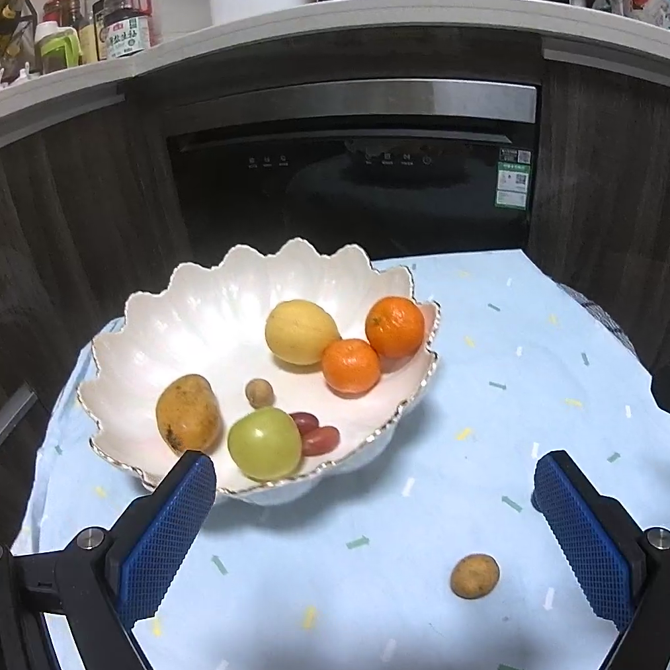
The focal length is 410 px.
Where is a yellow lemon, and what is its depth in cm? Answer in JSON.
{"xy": [300, 329], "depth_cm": 31.1}
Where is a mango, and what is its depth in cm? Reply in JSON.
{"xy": [188, 412], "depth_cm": 25.8}
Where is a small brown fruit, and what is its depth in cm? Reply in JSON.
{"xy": [474, 577], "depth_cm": 18.5}
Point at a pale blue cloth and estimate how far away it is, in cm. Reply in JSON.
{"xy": [479, 392], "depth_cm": 31.9}
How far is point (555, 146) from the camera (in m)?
0.446
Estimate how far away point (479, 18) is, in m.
0.348
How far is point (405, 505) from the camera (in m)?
0.245
